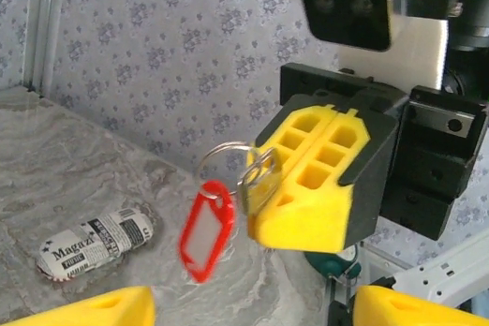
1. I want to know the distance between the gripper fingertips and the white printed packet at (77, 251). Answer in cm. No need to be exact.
Roughly 43 cm
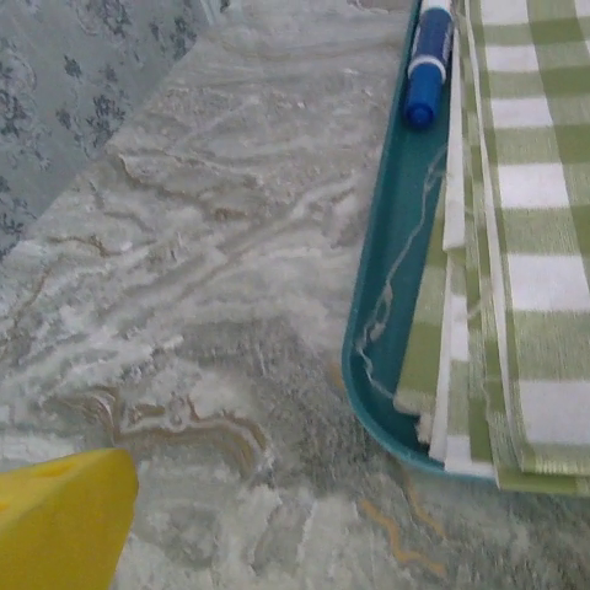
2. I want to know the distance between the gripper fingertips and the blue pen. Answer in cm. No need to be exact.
Roughly 22 cm
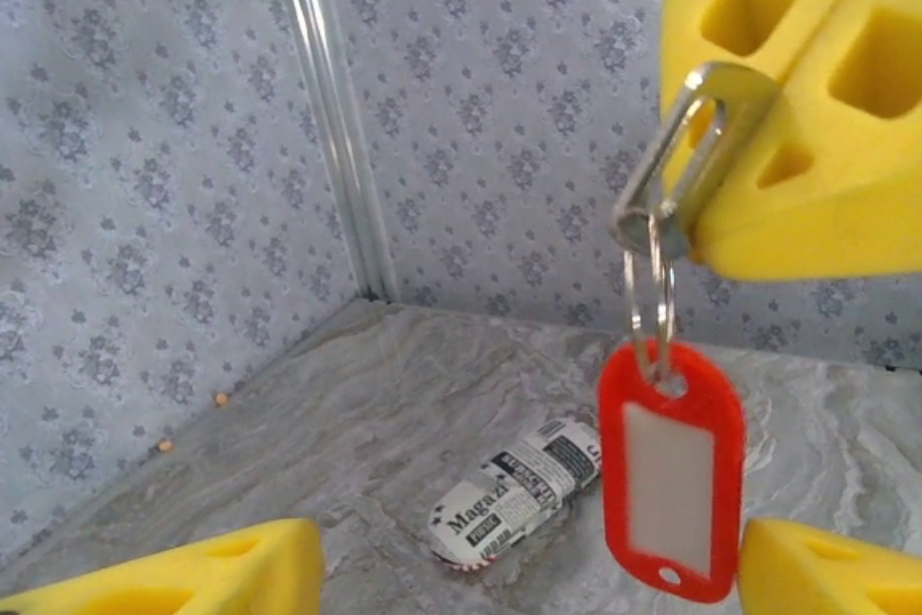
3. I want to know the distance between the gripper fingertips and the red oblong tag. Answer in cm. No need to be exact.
Roughly 3 cm
